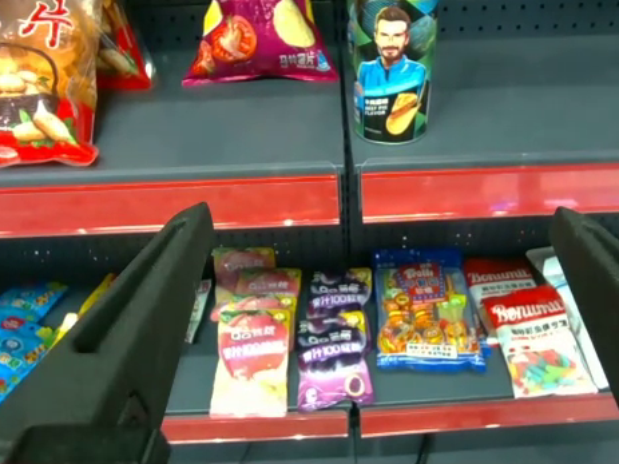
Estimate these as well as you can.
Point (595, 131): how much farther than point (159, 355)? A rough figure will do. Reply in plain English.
Close to 10 inches.
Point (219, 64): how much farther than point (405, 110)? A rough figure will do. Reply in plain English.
Close to 5 inches.
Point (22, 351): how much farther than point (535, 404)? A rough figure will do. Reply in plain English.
Close to 6 inches.
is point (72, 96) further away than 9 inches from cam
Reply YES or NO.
YES
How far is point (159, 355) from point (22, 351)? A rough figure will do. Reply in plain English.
It comes to 32 inches.
